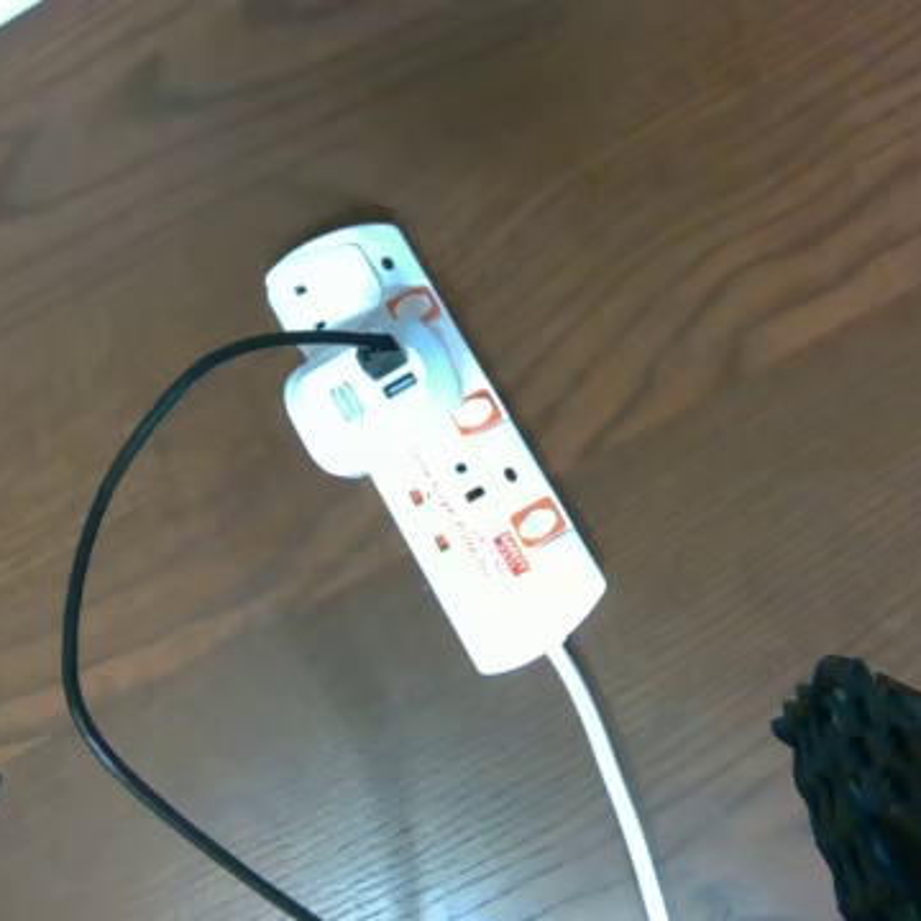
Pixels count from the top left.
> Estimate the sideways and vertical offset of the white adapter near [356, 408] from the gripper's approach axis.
Right 0.1 centimetres, then down 5.0 centimetres.
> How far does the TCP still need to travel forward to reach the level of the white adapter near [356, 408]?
24.0 centimetres.
